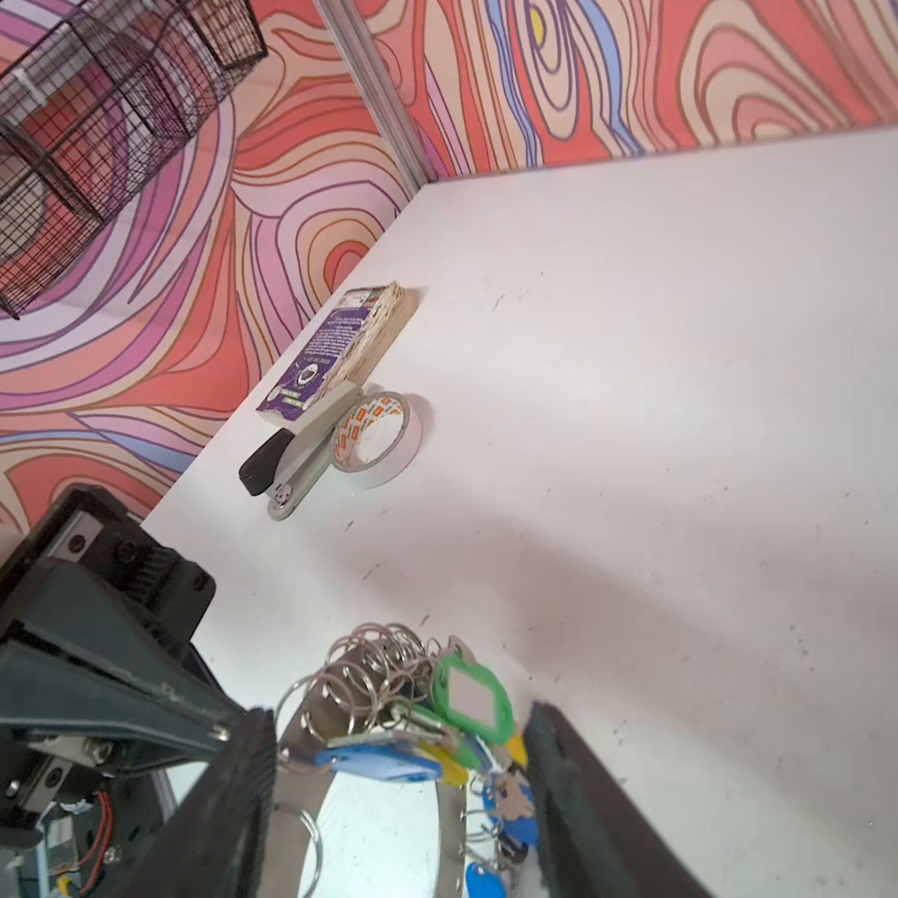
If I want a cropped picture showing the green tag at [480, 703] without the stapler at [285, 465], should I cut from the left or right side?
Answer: left
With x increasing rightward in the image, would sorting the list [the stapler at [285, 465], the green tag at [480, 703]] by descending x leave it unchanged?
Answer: no
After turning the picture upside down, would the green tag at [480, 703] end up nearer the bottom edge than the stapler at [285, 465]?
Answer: no
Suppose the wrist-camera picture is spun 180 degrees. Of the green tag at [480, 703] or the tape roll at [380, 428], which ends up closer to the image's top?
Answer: the green tag
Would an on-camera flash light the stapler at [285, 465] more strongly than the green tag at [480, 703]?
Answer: no
